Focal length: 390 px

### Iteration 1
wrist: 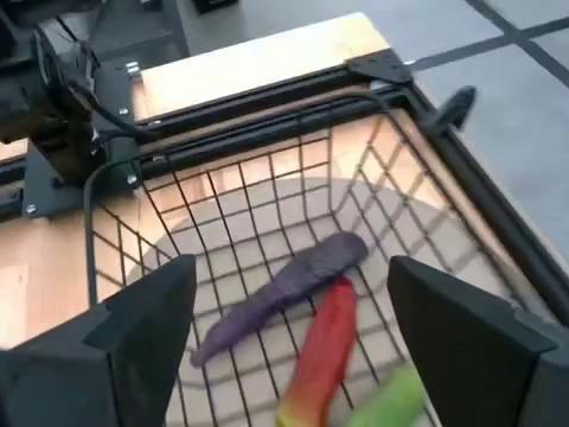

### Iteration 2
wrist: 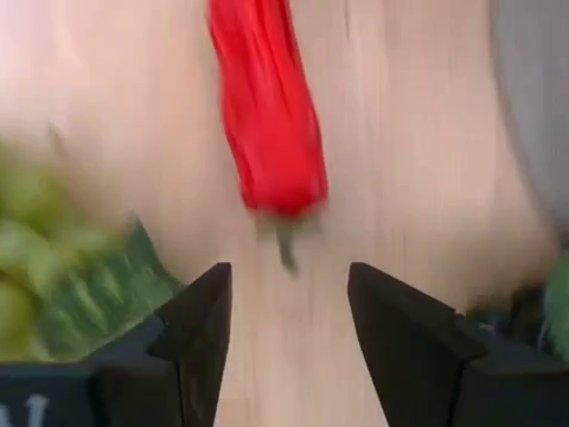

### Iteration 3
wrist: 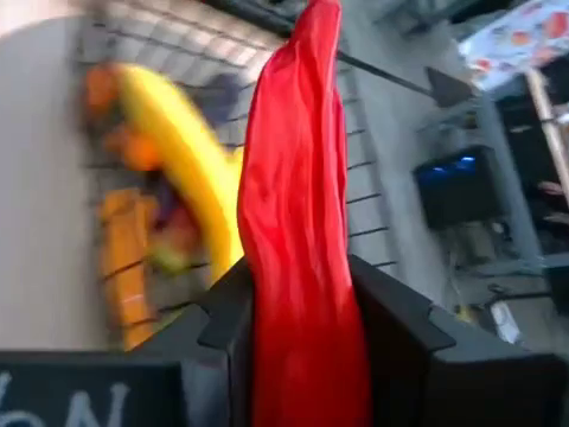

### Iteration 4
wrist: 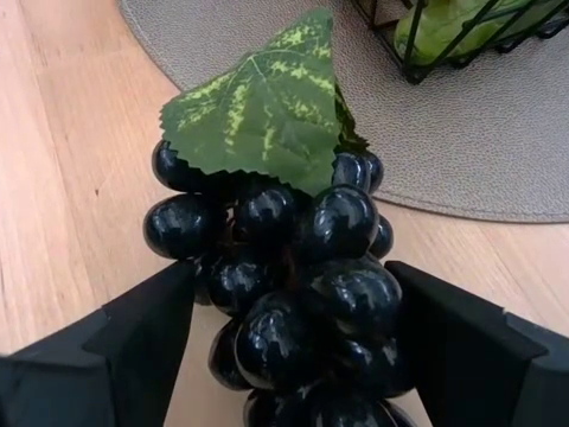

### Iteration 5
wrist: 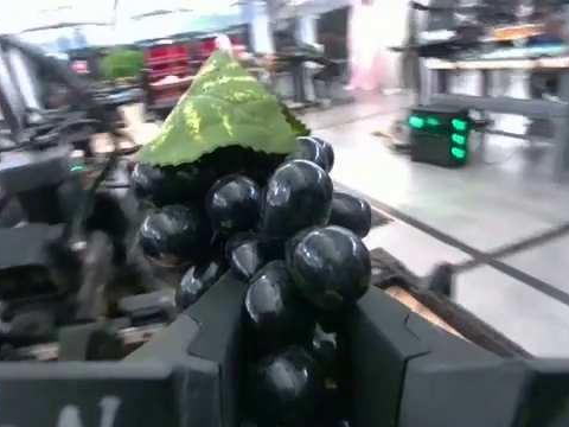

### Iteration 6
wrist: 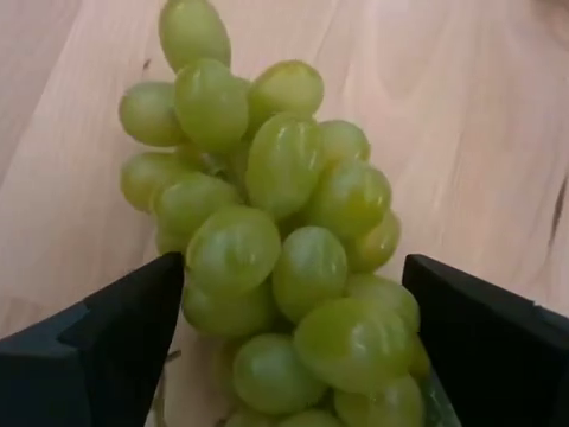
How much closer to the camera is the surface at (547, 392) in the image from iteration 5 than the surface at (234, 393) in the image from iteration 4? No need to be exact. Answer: 8 cm
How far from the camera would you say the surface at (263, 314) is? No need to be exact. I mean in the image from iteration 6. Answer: approximately 8 cm
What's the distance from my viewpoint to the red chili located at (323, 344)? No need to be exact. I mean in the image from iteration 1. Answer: approximately 29 cm
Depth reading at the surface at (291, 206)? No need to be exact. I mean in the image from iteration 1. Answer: approximately 38 cm
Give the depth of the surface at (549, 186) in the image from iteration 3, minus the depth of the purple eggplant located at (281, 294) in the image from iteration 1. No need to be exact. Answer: 202 cm
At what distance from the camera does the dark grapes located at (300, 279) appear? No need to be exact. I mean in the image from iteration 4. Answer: approximately 9 cm
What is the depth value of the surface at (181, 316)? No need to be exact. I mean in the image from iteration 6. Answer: approximately 11 cm
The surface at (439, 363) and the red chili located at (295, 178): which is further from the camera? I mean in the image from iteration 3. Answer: the red chili located at (295, 178)
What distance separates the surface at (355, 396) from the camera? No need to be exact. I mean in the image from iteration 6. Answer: approximately 7 cm
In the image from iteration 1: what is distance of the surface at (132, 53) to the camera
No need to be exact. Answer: approximately 150 cm
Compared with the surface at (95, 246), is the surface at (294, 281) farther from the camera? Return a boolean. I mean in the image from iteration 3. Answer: false
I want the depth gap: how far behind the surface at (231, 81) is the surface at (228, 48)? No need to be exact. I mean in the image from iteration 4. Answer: approximately 7 cm
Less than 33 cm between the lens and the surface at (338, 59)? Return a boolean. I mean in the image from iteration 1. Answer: false
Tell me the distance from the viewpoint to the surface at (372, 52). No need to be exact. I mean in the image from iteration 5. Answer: approximately 485 cm
